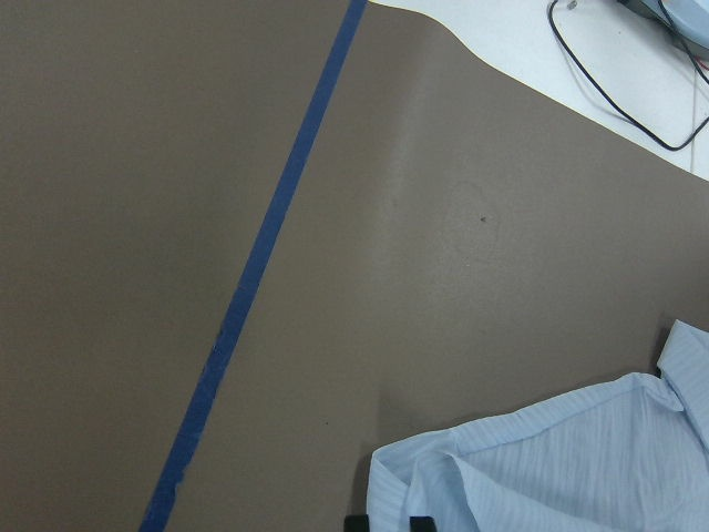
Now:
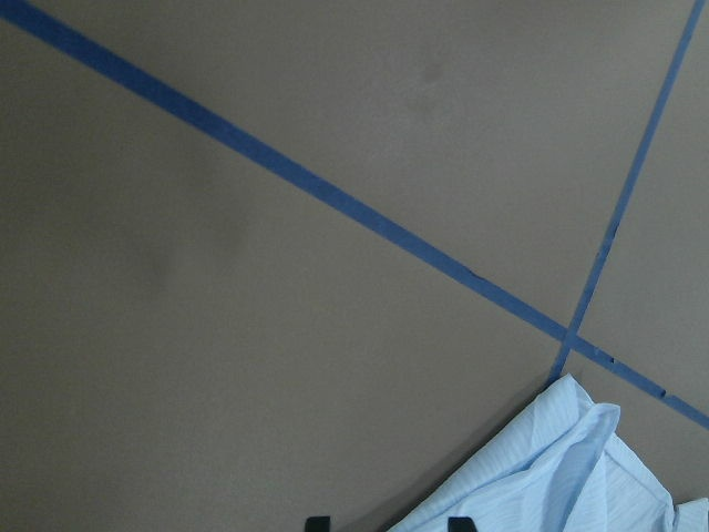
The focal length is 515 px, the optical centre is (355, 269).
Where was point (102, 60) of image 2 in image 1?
out of view
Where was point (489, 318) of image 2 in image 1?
out of view
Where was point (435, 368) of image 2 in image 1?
out of view
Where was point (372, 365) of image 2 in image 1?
out of view
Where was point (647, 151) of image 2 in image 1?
out of view
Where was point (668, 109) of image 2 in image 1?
out of view
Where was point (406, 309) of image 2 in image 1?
out of view
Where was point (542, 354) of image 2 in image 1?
out of view
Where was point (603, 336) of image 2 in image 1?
out of view
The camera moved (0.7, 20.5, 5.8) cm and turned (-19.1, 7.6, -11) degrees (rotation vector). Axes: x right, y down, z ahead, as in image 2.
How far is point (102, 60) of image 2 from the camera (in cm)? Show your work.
Match in image 1: out of view, so can't triangulate
Estimated depth ≈ 20.2 cm
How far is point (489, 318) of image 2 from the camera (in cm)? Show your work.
Match in image 1: out of view, so can't triangulate
Estimated depth ≈ 30.7 cm
